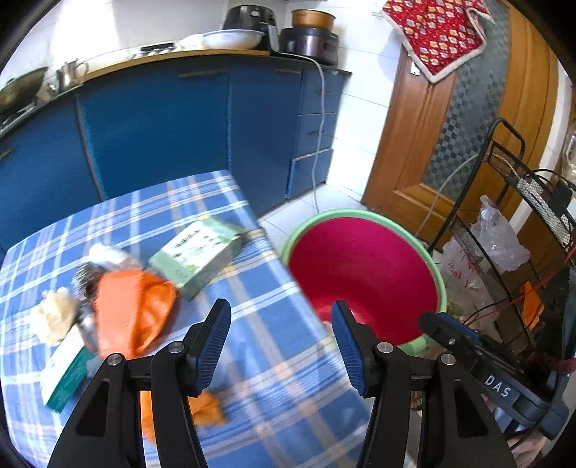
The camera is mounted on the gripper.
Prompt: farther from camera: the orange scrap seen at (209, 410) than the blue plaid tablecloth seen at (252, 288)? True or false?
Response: False.

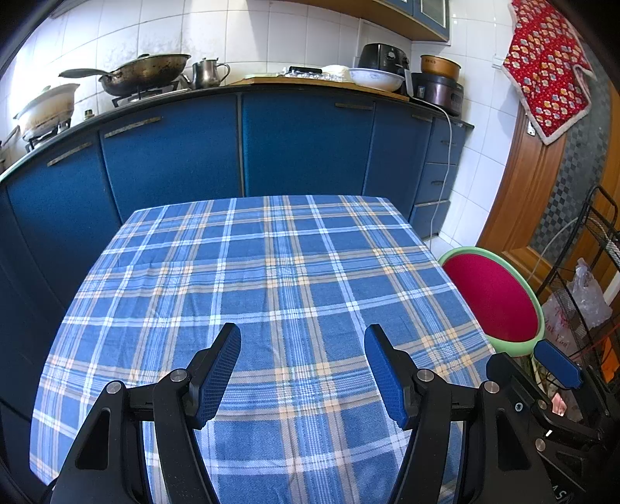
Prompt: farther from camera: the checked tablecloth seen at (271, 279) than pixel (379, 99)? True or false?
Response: False.

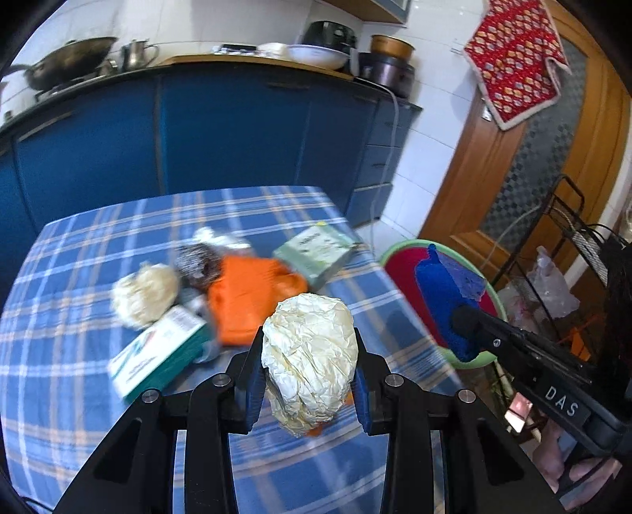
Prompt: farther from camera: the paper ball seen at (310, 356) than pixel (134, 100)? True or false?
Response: False.

